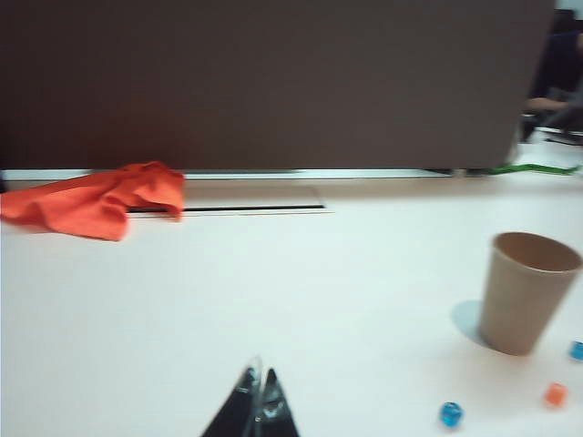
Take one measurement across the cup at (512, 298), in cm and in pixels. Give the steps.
Physical span ≈ 11.3 cm
Endpoints: (487, 346), (546, 238)
Span in the image = √((546 - 487)² + (346 - 238)²) = 123 px
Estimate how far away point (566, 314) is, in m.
0.430
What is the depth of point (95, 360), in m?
0.329
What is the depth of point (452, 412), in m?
0.293
